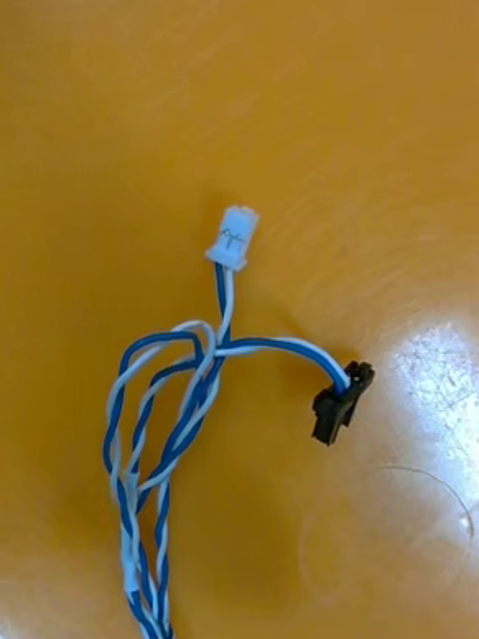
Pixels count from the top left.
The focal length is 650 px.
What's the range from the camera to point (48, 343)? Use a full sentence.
The depth of point (48, 343) is 11.0cm.
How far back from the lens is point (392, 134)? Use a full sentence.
The camera sees point (392, 134) at a depth of 10.7cm.
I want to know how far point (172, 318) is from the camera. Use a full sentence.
Measured from the camera, point (172, 318) is 11.0cm away.
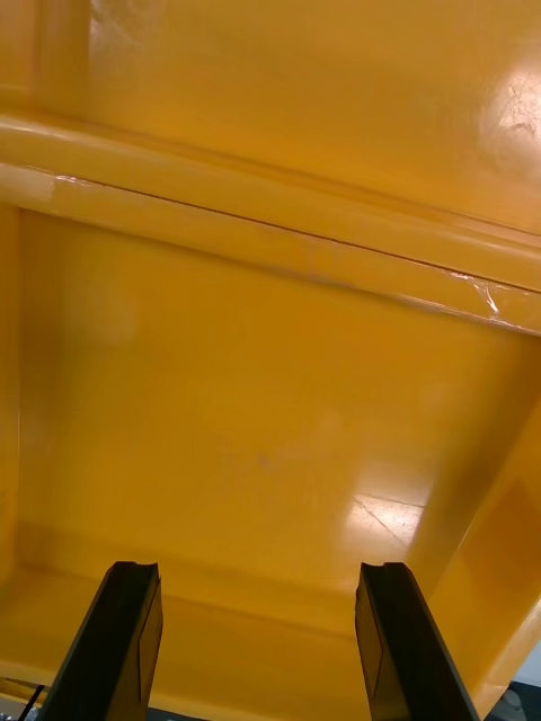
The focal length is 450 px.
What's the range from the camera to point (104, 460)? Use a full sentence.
The depth of point (104, 460) is 28.6cm.
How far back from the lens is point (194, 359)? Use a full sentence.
The camera sees point (194, 359) at a depth of 25.6cm.
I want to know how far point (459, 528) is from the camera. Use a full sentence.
Measured from the camera, point (459, 528) is 29.2cm away.
